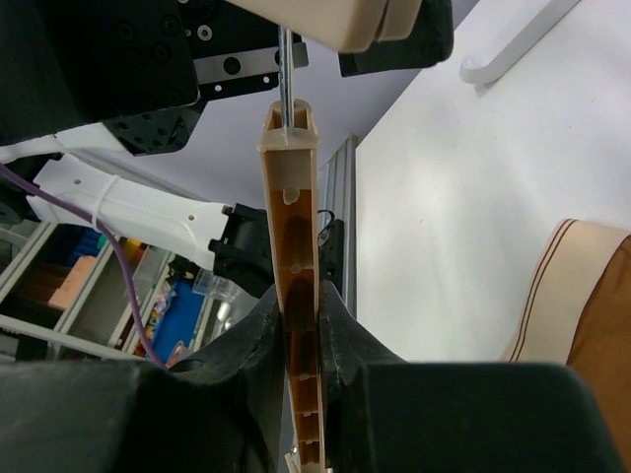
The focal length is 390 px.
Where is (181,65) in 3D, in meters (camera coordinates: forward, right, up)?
(0.143, -0.050, 0.064)

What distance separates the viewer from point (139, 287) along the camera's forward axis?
149.9 cm

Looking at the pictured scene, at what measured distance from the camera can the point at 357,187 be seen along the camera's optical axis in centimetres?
55.7

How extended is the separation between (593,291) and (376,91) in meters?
0.479

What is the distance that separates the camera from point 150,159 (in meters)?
0.735

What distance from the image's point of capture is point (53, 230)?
1414 mm

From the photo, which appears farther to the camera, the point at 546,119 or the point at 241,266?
the point at 241,266

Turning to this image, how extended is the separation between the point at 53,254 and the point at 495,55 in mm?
1595

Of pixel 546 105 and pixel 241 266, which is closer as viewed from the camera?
pixel 546 105

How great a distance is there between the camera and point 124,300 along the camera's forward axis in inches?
57.39

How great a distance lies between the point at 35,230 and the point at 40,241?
0.063m

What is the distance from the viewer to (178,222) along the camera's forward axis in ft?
1.369

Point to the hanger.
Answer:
(295, 223)

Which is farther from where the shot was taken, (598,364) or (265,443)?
(598,364)

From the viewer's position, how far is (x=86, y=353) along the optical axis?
128.0cm

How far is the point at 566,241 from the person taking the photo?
0.749 feet

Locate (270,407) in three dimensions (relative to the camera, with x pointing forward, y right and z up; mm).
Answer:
(87, -10, -38)

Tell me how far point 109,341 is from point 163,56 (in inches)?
57.61
